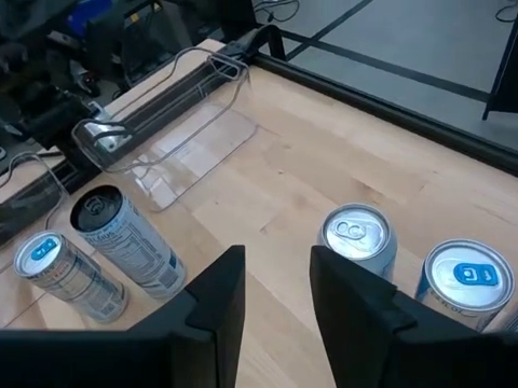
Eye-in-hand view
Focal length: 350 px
I need the distance from the fingertips to the black-topped can at x=109, y=222.
Answer: 25.3 centimeters.
